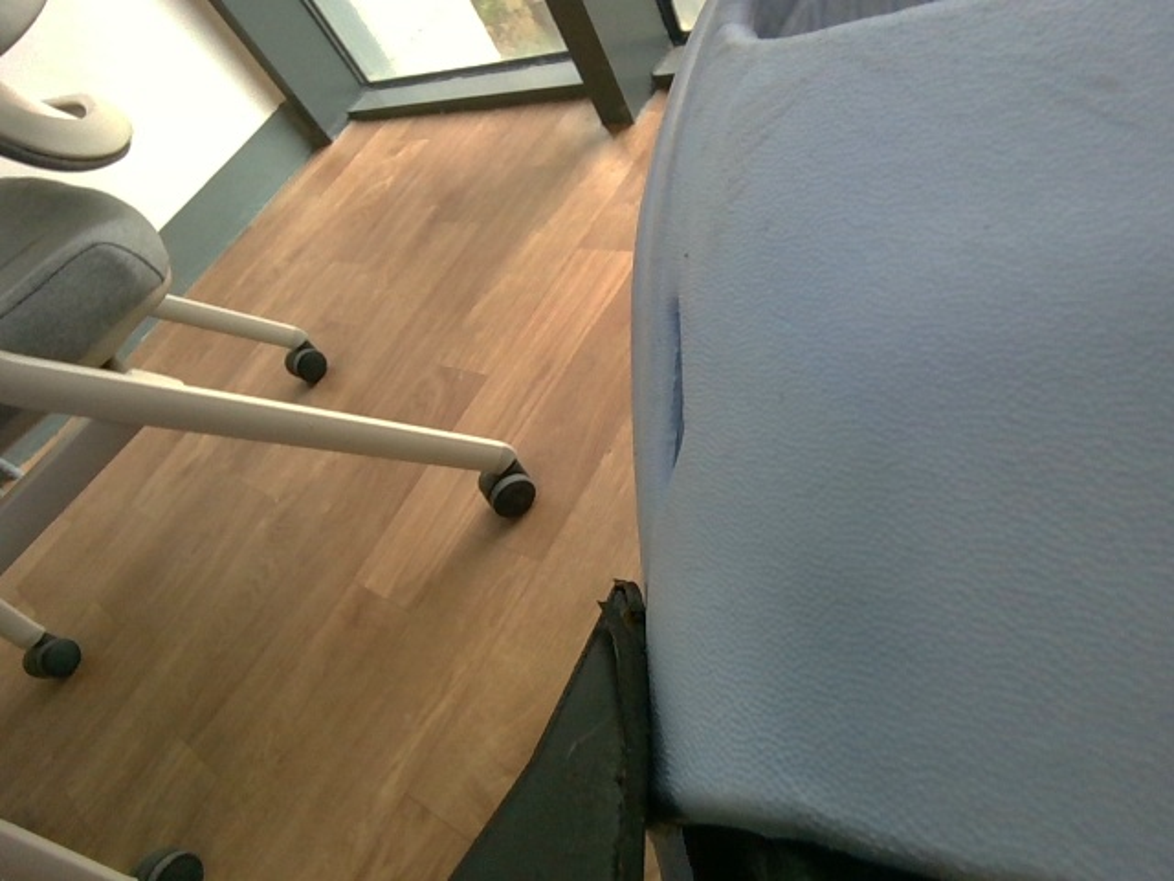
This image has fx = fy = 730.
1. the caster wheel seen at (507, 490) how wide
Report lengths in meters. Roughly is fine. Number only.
0.04
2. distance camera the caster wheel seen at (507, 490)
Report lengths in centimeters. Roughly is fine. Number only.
72
